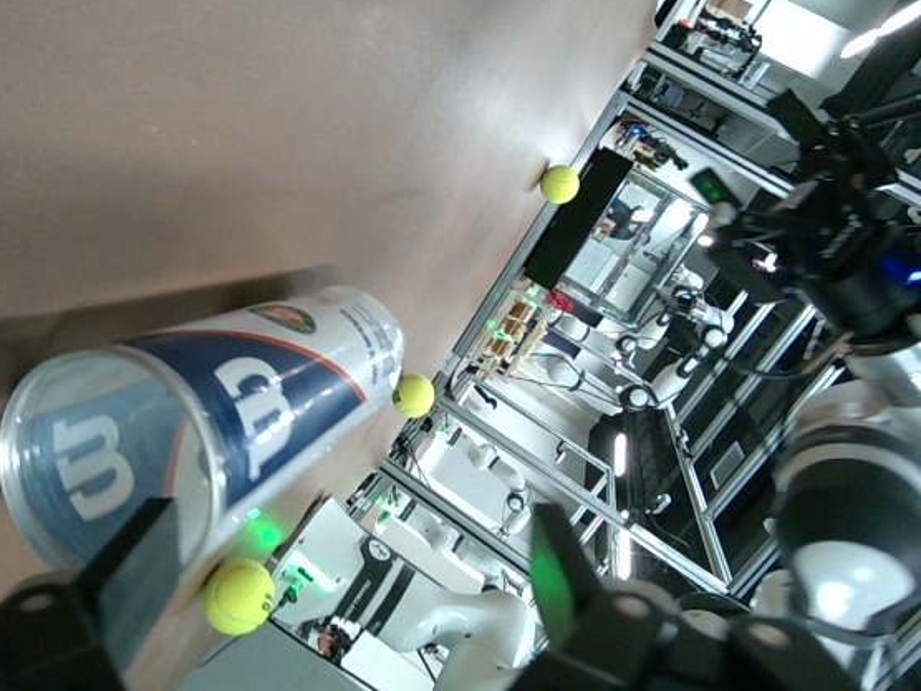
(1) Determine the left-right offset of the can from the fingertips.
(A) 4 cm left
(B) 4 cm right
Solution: (A) 4 cm left
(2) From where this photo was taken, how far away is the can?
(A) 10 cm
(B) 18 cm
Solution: (B) 18 cm
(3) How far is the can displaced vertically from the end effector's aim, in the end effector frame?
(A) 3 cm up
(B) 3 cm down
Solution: (A) 3 cm up
